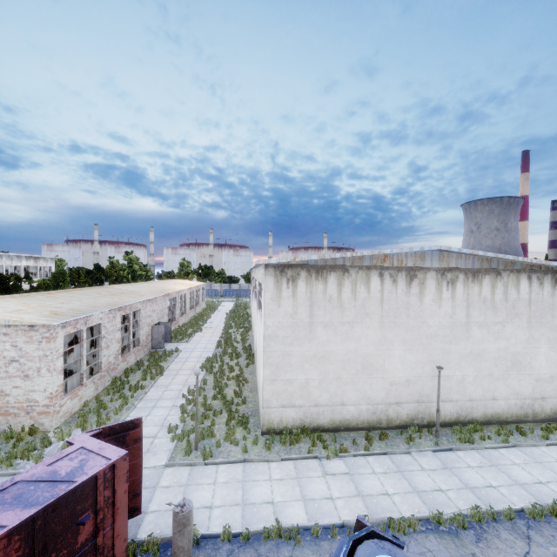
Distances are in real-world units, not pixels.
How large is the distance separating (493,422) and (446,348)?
469 cm

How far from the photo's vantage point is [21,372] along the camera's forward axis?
12.8m

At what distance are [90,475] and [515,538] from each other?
11.6 metres

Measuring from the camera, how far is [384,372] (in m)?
13.5

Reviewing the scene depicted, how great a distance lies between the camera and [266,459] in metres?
11.2

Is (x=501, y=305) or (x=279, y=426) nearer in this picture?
(x=279, y=426)

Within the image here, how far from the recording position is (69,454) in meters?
6.70

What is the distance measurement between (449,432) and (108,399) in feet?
60.4

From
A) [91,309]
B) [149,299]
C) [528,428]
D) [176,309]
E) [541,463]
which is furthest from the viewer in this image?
[176,309]

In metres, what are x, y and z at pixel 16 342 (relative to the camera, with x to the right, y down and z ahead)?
(-12.05, 2.94, 12.79)

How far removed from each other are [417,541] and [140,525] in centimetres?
807

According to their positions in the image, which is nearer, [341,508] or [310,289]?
[341,508]

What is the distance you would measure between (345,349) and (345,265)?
13.2 feet

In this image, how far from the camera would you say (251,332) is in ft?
116

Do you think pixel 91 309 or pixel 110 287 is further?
pixel 110 287

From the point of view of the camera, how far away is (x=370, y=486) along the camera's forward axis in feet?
32.8

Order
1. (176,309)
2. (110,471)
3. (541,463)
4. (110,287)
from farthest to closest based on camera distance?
(176,309)
(110,287)
(541,463)
(110,471)

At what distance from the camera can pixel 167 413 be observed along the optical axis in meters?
14.8

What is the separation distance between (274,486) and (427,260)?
11.7 metres

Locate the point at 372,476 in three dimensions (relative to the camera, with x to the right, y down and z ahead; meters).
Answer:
(3.55, 7.44, 10.47)

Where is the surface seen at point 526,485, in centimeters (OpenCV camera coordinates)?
(905, 756, 1018)

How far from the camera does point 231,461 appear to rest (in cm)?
1102

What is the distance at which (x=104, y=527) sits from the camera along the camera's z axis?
6.32 meters
